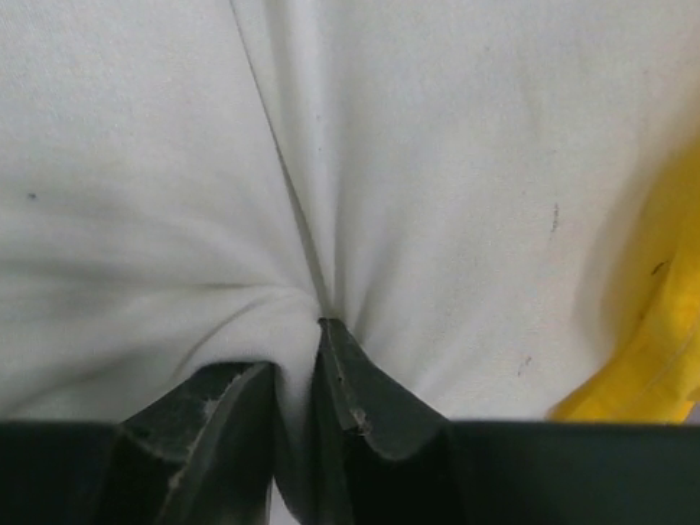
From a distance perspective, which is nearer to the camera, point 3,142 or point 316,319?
point 3,142

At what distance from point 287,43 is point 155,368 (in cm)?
7.7

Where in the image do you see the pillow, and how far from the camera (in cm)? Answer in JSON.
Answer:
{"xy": [133, 133], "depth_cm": 10.9}

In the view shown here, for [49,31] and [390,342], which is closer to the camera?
[49,31]

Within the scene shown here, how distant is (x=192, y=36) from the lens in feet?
0.368

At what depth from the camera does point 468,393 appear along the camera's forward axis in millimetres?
168

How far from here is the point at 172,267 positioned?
0.402ft

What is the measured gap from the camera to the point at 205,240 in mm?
124

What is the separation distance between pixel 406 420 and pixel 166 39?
0.279 ft

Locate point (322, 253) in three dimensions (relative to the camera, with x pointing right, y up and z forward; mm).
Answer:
(-7, 2, 139)

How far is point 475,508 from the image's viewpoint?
0.031 meters

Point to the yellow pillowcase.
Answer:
(696, 307)

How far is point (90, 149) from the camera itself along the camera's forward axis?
106mm

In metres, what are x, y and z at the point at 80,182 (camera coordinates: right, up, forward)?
(-0.054, 0.016, 0.108)

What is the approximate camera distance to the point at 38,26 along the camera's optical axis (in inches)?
3.95

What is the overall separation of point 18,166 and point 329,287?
7.5 cm

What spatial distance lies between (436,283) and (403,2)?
70 millimetres

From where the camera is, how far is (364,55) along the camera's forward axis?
126 mm
